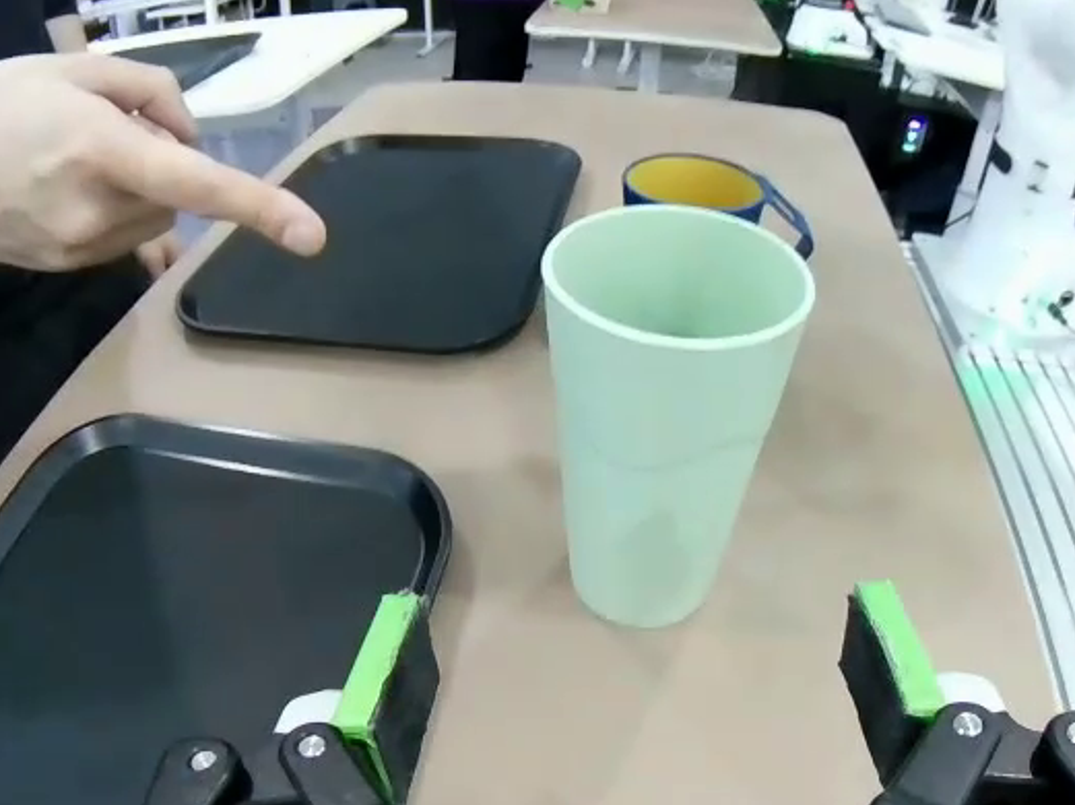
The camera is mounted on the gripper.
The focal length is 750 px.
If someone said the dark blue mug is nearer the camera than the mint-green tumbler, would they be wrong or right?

Wrong

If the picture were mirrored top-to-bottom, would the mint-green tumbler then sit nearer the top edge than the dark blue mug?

Yes

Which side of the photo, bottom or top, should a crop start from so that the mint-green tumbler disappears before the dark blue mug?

Bottom

